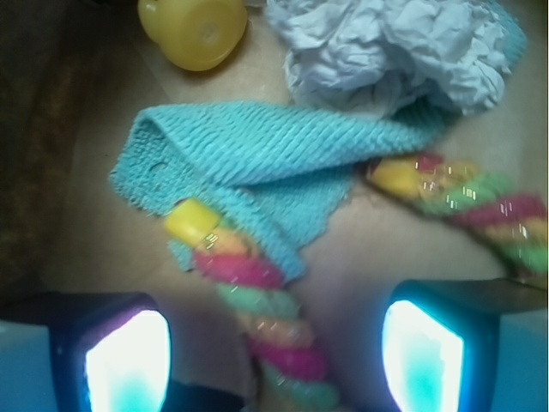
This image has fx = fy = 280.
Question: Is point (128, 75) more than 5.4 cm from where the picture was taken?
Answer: yes

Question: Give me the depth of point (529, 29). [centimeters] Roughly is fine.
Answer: 8 cm

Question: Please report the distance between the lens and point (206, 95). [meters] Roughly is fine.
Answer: 0.09 m

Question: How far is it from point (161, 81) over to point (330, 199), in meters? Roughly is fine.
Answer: 0.07 m

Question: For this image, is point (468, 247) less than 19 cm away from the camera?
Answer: yes

